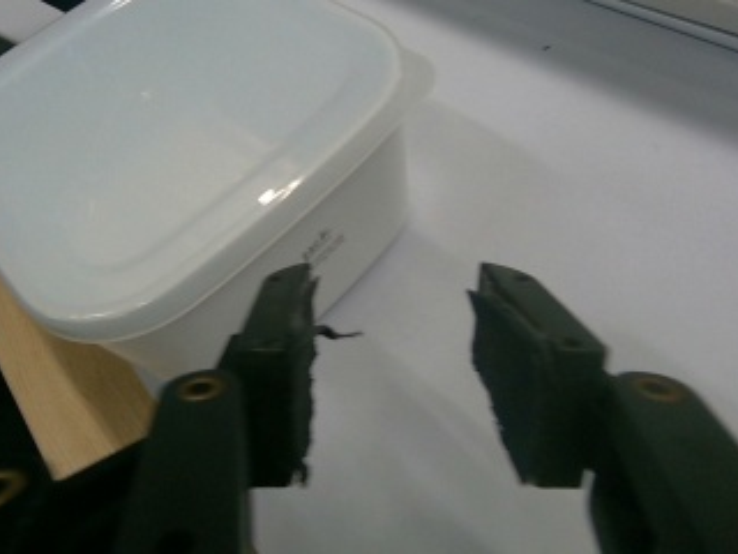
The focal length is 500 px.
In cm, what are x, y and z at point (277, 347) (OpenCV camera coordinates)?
(-1.3, 1.0, 7.3)

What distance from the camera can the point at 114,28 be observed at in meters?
0.154

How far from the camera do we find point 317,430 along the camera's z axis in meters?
0.150

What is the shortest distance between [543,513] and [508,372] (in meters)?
0.071

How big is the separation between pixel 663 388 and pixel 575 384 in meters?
0.011

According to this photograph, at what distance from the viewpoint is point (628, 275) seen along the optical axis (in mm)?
158

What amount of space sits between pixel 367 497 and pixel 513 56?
0.599 feet

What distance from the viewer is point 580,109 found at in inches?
7.63

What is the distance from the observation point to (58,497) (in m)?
0.055

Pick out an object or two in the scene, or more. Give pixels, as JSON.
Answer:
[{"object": "container", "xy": [164, 148]}]

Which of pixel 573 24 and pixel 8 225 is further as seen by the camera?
pixel 573 24

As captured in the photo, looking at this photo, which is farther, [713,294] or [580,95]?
[580,95]

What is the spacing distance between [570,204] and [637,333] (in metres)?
0.049

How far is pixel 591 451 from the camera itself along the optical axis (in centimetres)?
7.1

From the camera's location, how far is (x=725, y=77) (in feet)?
0.624

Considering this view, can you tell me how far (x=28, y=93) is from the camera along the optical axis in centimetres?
14.6

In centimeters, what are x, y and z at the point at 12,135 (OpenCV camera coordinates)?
(-10.1, -4.0, 13.8)

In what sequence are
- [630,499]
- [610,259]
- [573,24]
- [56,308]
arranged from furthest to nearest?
[573,24] > [610,259] > [56,308] > [630,499]
